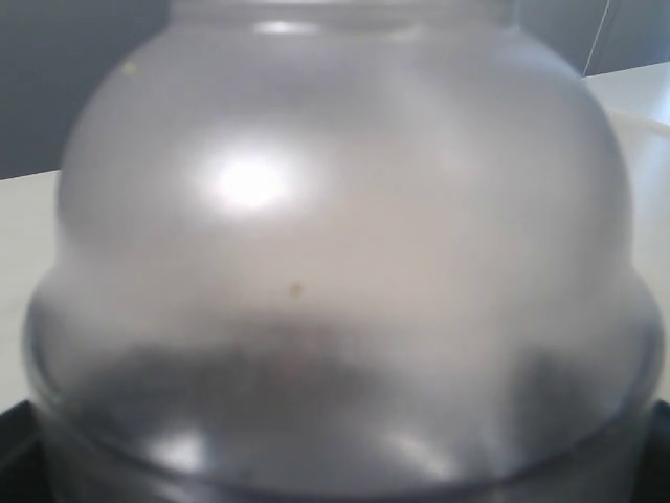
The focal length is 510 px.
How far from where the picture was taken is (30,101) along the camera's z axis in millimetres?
700

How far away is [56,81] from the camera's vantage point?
0.705 meters

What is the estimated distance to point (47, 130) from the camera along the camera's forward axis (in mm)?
729

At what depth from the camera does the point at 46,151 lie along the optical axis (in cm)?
74.3

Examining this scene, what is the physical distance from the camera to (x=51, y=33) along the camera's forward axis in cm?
67.5

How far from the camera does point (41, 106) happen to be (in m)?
0.710

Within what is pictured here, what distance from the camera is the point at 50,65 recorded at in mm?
692
